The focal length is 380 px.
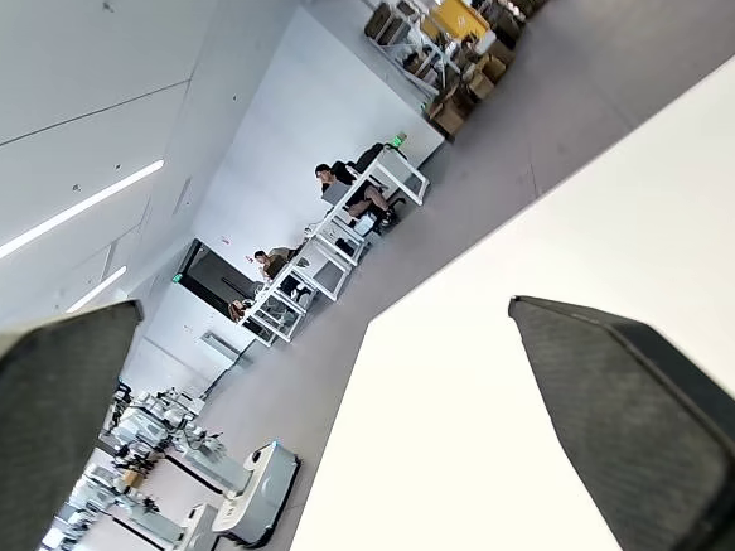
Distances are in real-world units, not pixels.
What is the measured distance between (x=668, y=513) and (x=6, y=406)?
9.4 centimetres

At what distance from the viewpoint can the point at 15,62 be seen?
6.162ft

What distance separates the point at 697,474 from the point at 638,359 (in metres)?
0.016

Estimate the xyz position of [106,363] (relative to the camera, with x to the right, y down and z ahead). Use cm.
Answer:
(-5.6, 1.9, 7.9)

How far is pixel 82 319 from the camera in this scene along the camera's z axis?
2.82 inches

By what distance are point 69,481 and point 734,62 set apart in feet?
1.849

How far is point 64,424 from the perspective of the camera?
64 millimetres

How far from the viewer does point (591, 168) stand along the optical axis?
48.9cm

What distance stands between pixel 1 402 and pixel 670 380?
94 mm

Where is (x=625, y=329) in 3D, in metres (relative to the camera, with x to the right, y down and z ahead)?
(0.042, 0.009, 0.064)

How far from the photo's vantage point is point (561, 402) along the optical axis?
79 millimetres

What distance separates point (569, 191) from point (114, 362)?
0.539 meters

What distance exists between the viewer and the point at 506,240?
22.62 inches

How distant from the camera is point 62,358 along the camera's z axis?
0.064m

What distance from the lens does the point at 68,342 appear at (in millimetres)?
67

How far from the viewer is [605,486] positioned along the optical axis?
66 mm

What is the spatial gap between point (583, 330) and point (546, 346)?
0.049 feet

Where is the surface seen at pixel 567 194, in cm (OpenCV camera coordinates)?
(25.2, -10.1, 50.2)
